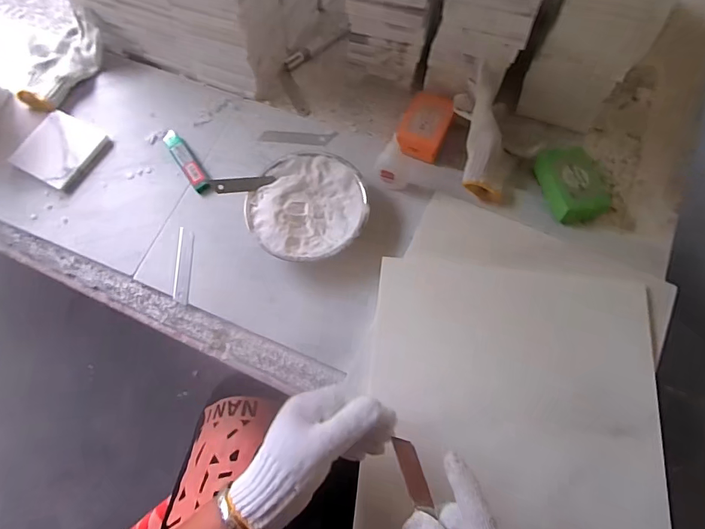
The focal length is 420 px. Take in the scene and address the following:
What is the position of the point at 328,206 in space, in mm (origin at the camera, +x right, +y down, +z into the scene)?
(-30, -74, 535)

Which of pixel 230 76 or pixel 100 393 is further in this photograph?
pixel 100 393

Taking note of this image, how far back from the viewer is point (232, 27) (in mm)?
533

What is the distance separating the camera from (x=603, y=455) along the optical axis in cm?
46.8

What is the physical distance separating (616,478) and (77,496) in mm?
1424

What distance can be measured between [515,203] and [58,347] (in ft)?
4.78

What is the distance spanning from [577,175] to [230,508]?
526 mm

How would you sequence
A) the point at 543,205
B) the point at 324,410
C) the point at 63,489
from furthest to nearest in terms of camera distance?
the point at 63,489 → the point at 543,205 → the point at 324,410

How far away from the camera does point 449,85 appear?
59.1cm

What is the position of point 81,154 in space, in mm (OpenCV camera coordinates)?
(-387, -156, 603)

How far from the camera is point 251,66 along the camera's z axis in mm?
583

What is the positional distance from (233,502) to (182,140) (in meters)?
0.49

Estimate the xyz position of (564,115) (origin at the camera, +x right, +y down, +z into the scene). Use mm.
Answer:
(291, -204, 576)

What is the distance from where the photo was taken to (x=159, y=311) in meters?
0.54

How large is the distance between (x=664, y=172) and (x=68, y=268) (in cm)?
81.6

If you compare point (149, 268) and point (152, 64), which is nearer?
point (149, 268)

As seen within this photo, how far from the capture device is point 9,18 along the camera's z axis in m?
0.73

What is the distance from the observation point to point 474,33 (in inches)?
19.86

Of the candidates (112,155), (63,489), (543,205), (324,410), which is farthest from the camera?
(63,489)

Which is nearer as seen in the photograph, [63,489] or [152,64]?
[152,64]

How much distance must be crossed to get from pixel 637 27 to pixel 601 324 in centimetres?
32.7

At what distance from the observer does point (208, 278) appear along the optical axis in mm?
543

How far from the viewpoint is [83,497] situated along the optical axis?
1.24 meters
